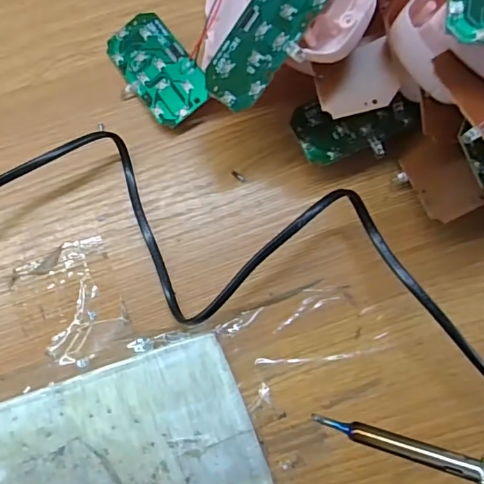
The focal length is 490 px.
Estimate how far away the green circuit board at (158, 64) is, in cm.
29.4
